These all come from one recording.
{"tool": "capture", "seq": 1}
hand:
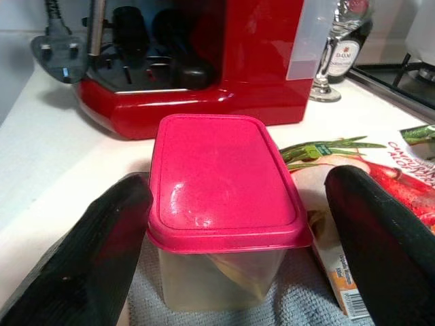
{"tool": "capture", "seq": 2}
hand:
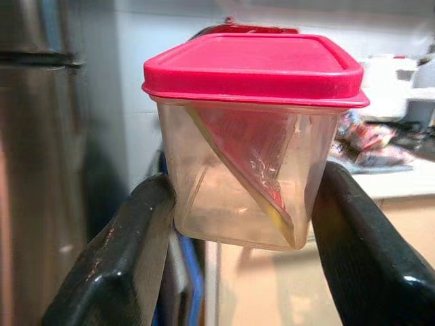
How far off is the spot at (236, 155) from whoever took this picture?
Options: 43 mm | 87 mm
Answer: 87 mm
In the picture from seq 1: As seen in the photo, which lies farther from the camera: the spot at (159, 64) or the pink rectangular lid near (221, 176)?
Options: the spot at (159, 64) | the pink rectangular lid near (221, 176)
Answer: the spot at (159, 64)
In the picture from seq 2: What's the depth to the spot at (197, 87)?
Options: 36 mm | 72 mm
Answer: 72 mm
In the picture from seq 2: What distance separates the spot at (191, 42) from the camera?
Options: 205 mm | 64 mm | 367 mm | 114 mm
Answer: 114 mm
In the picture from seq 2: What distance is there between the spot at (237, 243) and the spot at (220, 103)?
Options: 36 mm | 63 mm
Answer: 63 mm
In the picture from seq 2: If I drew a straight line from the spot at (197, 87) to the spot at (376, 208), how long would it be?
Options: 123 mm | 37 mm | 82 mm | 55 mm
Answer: 55 mm
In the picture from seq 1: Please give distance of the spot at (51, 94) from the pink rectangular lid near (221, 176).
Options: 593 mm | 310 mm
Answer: 310 mm
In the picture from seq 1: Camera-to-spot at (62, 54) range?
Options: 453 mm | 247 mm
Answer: 247 mm
